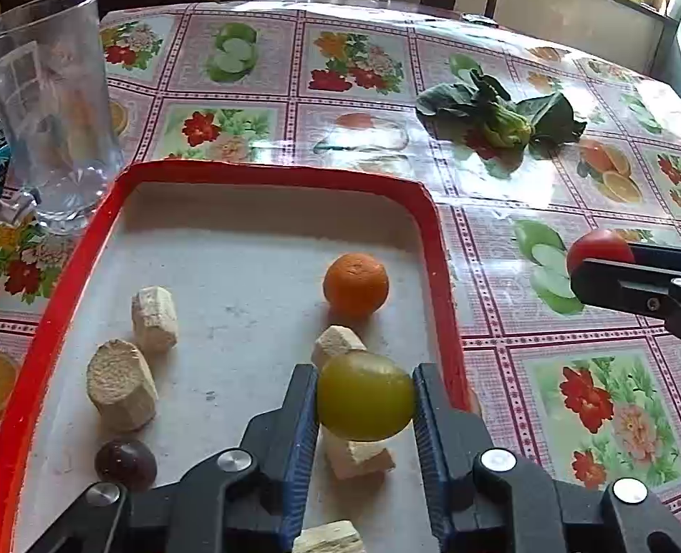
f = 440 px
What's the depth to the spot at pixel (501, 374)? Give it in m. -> 0.228 meters
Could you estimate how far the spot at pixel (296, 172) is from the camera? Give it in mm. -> 279 millimeters
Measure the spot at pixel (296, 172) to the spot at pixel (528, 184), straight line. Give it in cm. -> 19.9 centimeters
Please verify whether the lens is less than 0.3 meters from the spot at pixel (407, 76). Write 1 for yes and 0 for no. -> 0
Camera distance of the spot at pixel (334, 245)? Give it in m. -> 0.275 meters
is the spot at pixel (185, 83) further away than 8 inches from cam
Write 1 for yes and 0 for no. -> 1
